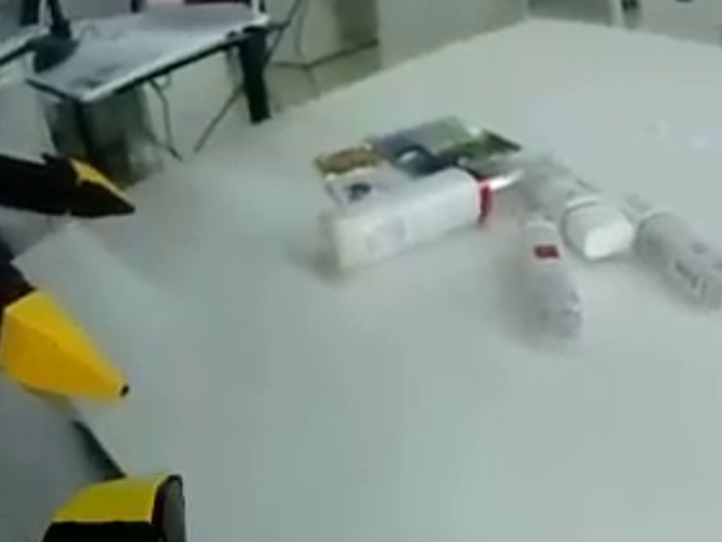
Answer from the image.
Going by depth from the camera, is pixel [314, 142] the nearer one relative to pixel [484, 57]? Yes.
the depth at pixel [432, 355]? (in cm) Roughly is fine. 31 cm.
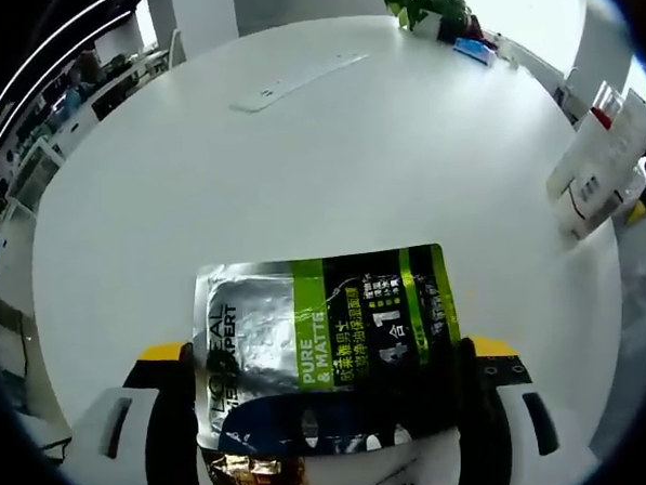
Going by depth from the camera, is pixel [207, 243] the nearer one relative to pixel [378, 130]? Yes.
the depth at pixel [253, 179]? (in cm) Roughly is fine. 17 cm.
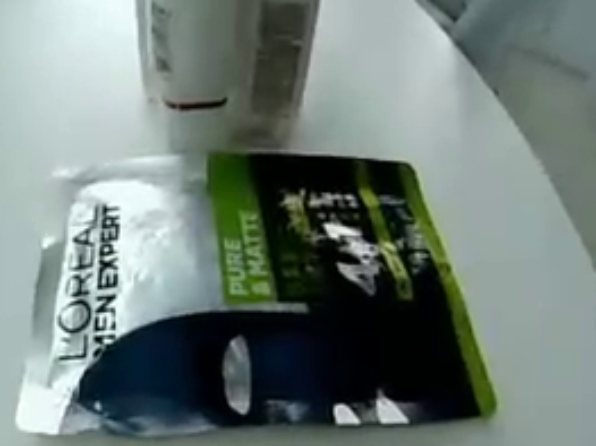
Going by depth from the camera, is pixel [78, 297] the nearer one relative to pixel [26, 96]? Yes.
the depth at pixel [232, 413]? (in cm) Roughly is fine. 13 cm.
